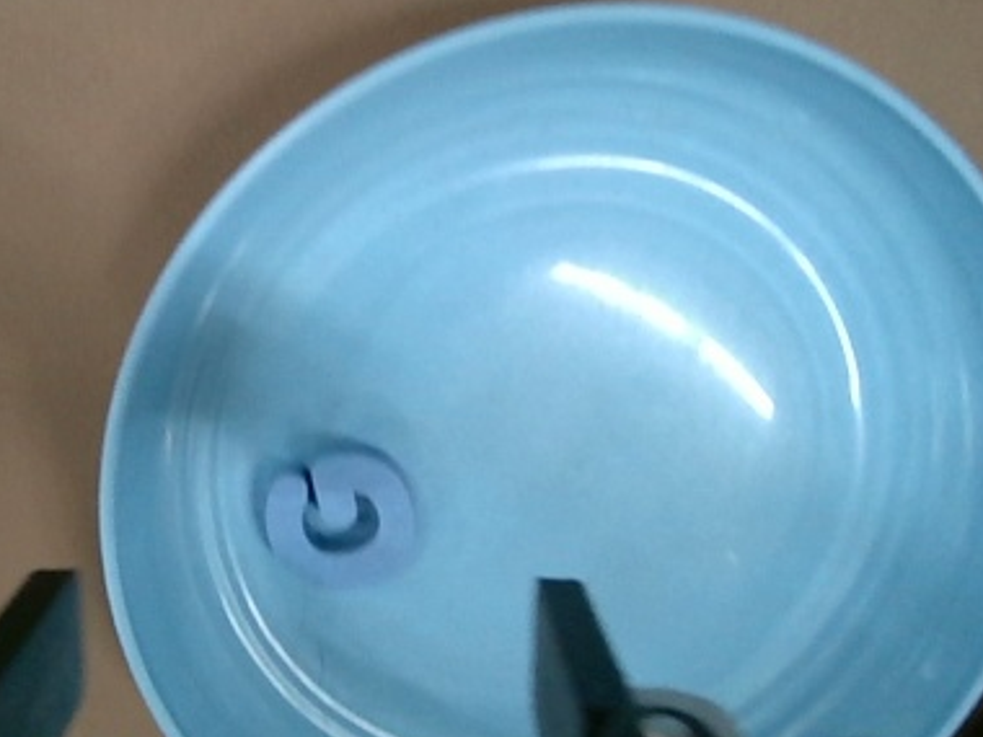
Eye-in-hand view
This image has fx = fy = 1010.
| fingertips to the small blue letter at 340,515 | 5 cm |
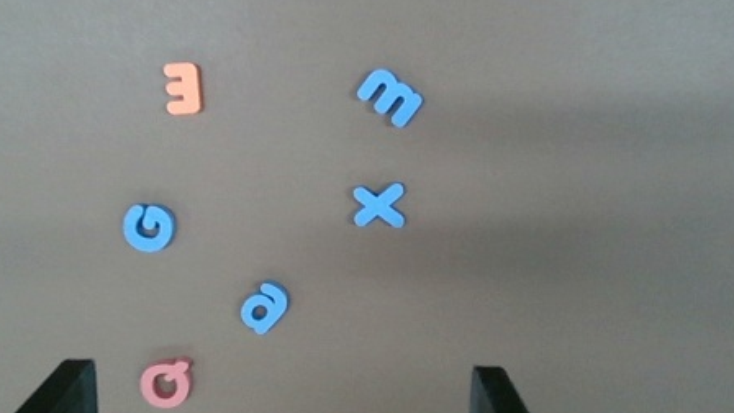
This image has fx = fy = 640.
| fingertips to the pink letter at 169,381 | 30 cm |
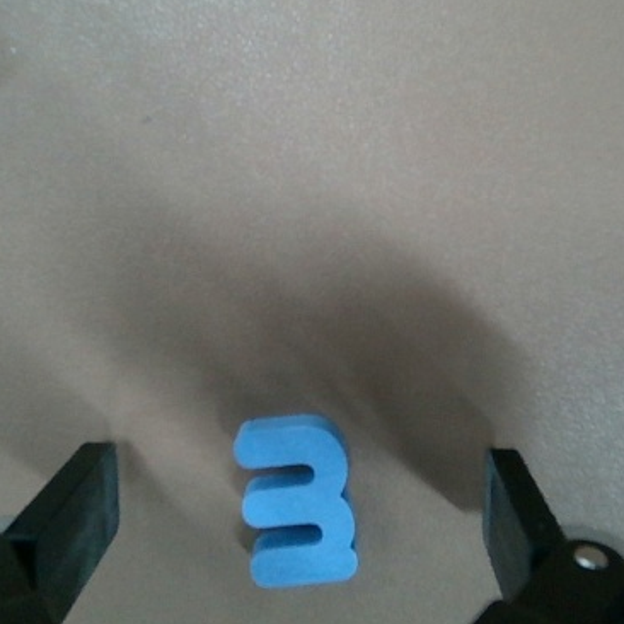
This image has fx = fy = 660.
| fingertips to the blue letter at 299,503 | 2 cm |
